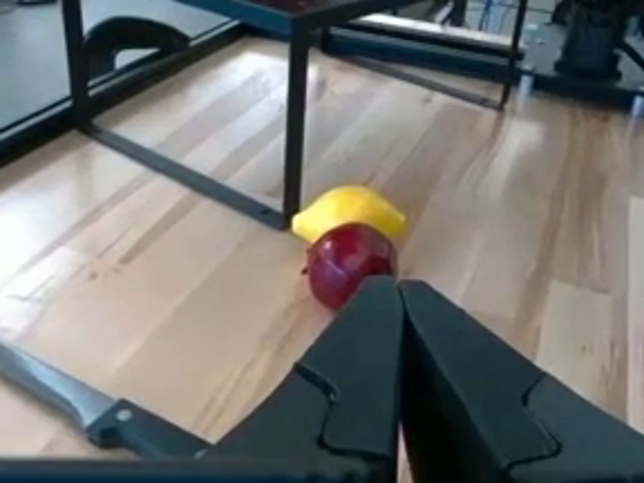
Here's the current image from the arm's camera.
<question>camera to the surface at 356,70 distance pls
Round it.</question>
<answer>30 inches</answer>
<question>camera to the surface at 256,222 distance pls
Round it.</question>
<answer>18 inches</answer>
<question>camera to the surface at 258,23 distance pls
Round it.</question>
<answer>16 inches</answer>
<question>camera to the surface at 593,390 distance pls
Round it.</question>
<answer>14 inches</answer>
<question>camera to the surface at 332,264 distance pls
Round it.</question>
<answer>15 inches</answer>
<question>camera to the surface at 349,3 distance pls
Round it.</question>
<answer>16 inches</answer>
